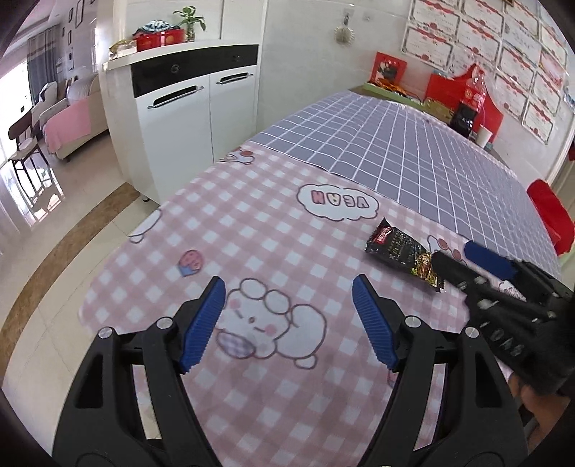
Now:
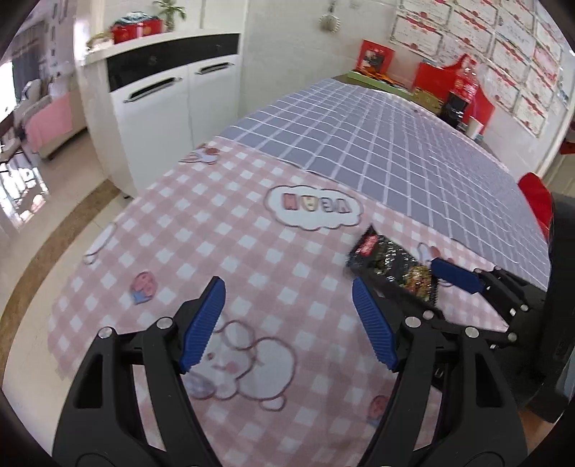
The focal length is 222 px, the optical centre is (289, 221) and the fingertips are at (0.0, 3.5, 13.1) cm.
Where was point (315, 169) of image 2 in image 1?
[337, 172]
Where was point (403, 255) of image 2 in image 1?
[413, 245]
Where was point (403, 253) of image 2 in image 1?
[413, 243]
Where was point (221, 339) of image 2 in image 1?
[262, 305]
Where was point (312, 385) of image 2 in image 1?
[340, 347]
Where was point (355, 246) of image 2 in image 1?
[372, 235]
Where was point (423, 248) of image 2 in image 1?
[431, 240]
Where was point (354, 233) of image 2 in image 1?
[372, 224]
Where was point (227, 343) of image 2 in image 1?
[267, 308]
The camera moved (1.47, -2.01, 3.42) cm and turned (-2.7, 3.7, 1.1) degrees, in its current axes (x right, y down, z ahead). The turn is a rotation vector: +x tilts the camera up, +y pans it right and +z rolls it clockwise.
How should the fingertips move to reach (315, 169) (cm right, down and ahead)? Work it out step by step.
Match in image 1: (337, 172)
Lens distortion: small
Corrected for the turn = (337, 172) rotated by (2.7, -3.7, -1.1) degrees = (322, 161)
Disparity in y = 161 − 169 = -8 px, too small to triangulate
Depth by eye ≈ 25.5 cm
Right of the camera ≈ 3.1 cm
Down from the camera ≈ -6.1 cm
Offset = (right, down, depth) − fingertips = (3.1, -6.1, 25.5) − (0.0, 3.5, 13.1) = (3.1, -9.6, 12.4) cm
If I closed now, would that point be between the fingertips? no
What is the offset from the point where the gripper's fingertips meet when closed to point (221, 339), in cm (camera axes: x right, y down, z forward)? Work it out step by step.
Match in image 1: (262, 305)
Lens distortion: too large to triangulate
Depth by eye ≈ 12.3 cm
Right of the camera ≈ -4.3 cm
Down from the camera ≈ 7.6 cm
Offset = (right, down, depth) − fingertips = (-4.3, 7.6, 12.3) − (0.0, 3.5, 13.1) = (-4.3, 4.1, -0.8) cm
If I closed now, would that point be between the fingertips? no
